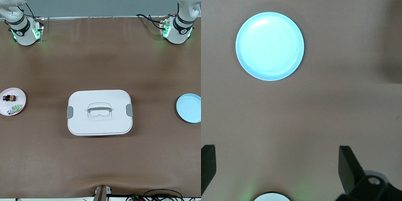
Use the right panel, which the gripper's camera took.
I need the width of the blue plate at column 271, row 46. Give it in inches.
7.4
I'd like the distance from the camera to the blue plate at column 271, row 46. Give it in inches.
22.9
